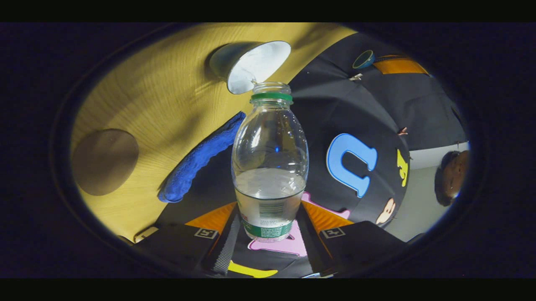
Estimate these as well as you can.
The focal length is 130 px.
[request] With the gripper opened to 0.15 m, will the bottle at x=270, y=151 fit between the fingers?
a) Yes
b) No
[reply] a
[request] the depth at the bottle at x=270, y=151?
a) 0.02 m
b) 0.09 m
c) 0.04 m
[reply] b
